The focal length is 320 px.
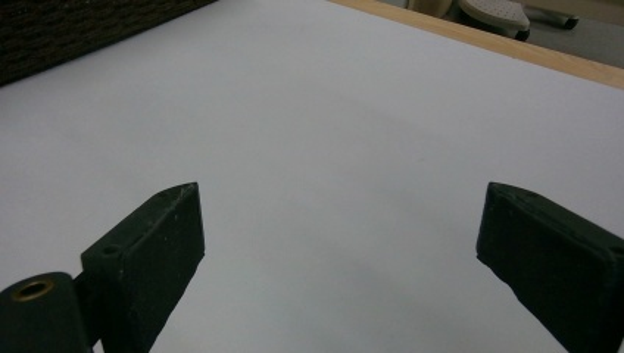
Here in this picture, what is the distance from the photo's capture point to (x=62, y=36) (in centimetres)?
36.2

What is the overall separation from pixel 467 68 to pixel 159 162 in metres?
0.34

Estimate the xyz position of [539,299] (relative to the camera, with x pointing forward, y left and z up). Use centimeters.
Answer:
(7.0, -5.0, -2.7)

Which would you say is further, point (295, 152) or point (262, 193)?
point (295, 152)

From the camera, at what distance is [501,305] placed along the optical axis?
192 millimetres

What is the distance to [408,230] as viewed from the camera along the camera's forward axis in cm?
22.8

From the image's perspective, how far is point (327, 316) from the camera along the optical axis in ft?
0.62

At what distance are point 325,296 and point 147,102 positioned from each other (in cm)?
26.9

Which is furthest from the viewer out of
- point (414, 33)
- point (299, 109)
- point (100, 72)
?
point (414, 33)

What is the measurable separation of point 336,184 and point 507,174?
14.1 centimetres

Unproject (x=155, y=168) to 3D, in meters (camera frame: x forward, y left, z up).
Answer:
(0.269, 0.132, 0.007)

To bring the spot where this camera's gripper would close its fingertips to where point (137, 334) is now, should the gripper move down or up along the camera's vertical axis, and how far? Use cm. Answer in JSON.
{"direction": "down", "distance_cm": 2.6}

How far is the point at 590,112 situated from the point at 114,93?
487 millimetres

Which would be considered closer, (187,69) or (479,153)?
(479,153)

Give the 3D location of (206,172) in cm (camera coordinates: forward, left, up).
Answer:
(26.6, 8.7, 0.3)

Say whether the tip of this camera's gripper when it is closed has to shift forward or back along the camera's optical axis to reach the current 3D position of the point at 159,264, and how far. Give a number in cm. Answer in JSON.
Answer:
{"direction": "back", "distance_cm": 4.0}

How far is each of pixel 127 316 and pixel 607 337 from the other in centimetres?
9.5

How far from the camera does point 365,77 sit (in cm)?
35.6

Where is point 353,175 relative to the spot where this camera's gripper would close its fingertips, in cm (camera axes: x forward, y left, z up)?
(15.0, -2.6, 0.7)

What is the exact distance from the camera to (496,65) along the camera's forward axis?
14.50 inches

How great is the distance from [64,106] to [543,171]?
17.94 inches

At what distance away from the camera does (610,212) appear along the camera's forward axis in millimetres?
235

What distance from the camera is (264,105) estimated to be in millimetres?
325

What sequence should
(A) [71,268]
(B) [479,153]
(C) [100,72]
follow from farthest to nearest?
(C) [100,72] > (B) [479,153] > (A) [71,268]

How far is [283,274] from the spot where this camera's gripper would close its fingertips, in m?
0.11

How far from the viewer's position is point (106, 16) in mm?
387
